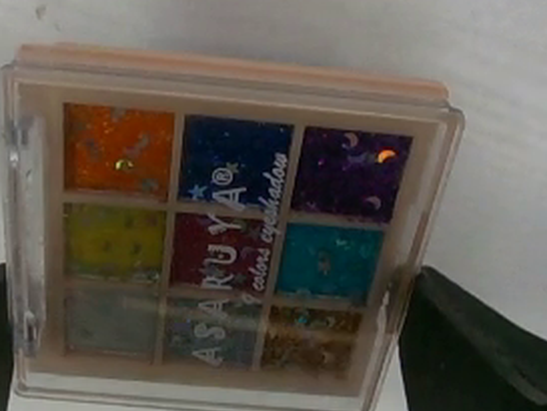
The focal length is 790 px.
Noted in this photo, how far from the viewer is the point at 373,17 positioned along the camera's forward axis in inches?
6.35

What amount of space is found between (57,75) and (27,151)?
0.59 inches

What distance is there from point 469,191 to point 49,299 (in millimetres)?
94

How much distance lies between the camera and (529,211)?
7.16 inches

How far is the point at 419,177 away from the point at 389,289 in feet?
0.078

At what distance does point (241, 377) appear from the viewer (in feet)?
0.521

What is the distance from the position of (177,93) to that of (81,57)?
0.018 metres

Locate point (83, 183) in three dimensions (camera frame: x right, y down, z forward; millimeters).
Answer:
(-33, -4, 133)

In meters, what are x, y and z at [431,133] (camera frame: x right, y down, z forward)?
(0.026, -0.012, 0.134)

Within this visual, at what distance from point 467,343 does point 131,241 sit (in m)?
0.061

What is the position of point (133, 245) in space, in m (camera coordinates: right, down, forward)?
(-0.025, 0.007, 0.140)

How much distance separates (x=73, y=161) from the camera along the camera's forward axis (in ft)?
0.430

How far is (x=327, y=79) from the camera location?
0.135 metres

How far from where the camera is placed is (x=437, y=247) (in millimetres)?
186

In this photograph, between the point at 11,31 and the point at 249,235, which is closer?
the point at 249,235

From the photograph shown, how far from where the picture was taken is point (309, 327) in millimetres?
153

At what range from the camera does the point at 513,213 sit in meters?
0.182

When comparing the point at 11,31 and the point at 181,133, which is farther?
the point at 11,31

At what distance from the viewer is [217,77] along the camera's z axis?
0.129 metres
